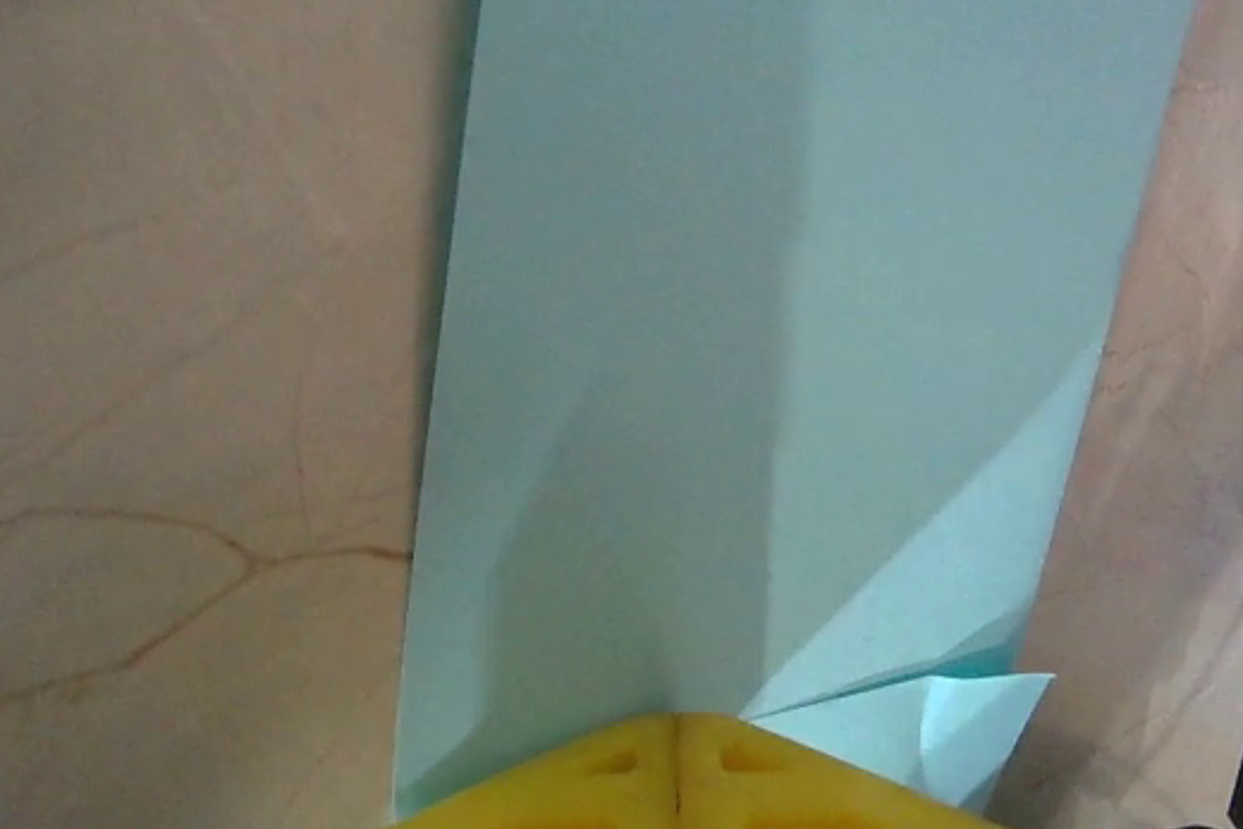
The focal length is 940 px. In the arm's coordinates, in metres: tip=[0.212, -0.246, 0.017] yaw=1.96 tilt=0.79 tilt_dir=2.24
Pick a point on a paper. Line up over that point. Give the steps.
Paper: pixel (816, 96)
Spot straight below the gripper: (660, 754)
Gap right in the image ≈ 0.017 m
Gap up in the image ≈ 0.063 m
Image right, in the arm's axes = (cos(yaw), sin(yaw)) = (cos(1.96), sin(1.96)) = (-0.379, 0.925)
Image up, in the arm's axes = (-sin(yaw), cos(yaw)) = (-0.925, -0.379)
Move = gap right · image right + gap up · image up = 0.017 · (-0.379, 0.925) + 0.063 · (-0.925, -0.379) = (-0.065, -0.008) m
Target = tip + move = (0.212, -0.246) + (-0.065, -0.008) = (0.147, -0.254) m
Distance to move = √((-0.065)² + (-0.008)²) = 0.065 m
Lined up to begin with (within 0.02 m)? 0.065 ≥ 0.02, so no
